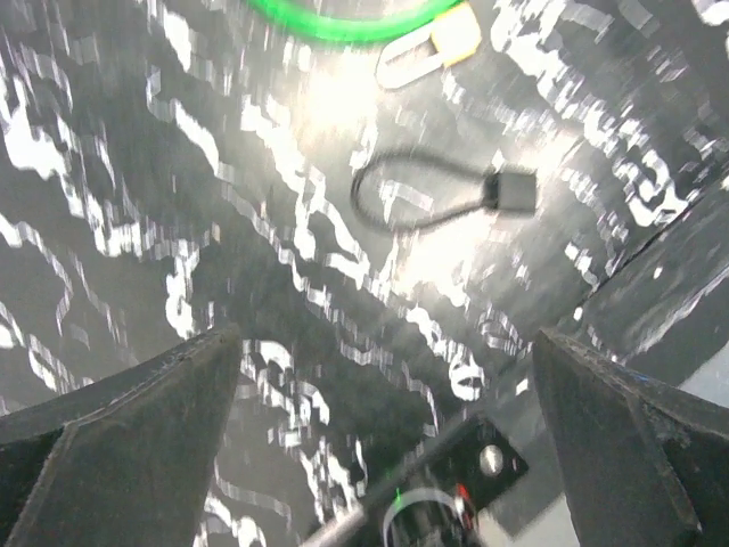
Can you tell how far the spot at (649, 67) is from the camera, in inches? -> Looks like 14.7 inches.
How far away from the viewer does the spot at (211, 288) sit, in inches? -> Roughly 14.5 inches from the viewpoint.
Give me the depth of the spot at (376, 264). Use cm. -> The camera is 37.7 centimeters from the spot at (376, 264).
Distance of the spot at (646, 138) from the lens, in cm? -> 38.2 centimeters from the camera.
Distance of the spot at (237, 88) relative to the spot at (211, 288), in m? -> That's roughly 0.144 meters.
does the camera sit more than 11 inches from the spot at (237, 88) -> yep
